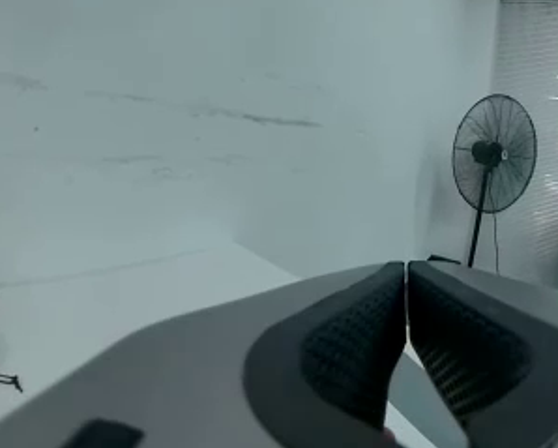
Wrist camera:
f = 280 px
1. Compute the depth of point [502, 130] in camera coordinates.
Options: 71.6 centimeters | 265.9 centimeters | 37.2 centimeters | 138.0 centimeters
138.0 centimeters
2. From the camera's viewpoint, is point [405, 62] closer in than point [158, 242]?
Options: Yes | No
No
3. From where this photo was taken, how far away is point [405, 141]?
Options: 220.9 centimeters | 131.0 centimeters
131.0 centimeters
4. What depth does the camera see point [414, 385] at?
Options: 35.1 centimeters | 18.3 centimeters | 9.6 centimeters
35.1 centimeters
